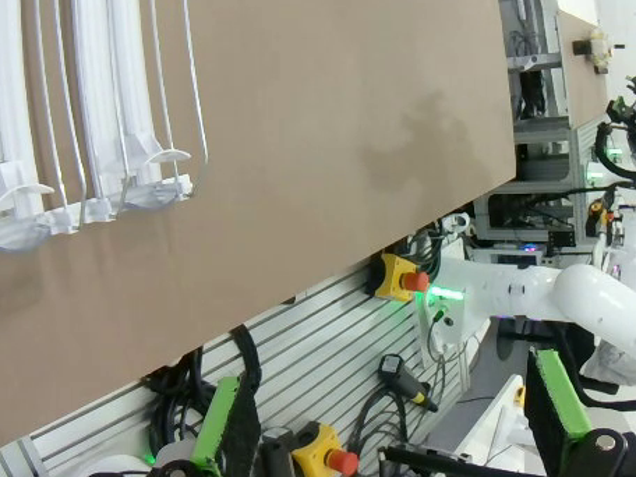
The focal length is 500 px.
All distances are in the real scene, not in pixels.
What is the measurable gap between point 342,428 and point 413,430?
0.845 ft

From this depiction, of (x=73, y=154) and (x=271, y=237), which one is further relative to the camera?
(x=271, y=237)

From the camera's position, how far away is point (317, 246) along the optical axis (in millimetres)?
616

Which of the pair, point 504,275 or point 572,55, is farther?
point 572,55

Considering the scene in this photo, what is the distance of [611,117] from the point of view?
85.2cm

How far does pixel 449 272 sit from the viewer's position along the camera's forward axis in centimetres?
107.4

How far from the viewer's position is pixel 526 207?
3060 millimetres

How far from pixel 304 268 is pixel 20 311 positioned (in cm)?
33.4

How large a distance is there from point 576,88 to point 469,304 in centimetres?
189.0

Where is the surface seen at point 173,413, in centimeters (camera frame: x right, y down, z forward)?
(-18.5, 21.8, 59.4)

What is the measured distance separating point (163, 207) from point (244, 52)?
0.200 metres

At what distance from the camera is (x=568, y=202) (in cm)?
284.2

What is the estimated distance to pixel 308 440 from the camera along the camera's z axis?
79.0 cm

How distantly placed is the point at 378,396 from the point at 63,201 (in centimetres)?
75.7

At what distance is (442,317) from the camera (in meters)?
1.059

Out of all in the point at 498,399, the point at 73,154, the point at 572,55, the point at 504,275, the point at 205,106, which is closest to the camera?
the point at 73,154

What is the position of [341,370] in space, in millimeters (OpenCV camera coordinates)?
(38, 236, 882)

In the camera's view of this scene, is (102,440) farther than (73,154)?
Yes

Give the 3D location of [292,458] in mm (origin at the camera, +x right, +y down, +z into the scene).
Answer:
(-48, 353, 762)

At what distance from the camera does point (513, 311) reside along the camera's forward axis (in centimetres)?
96.4

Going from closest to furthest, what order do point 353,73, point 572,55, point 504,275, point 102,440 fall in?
point 102,440, point 353,73, point 504,275, point 572,55

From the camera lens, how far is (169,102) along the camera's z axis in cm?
45.1

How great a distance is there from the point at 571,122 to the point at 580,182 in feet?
1.110
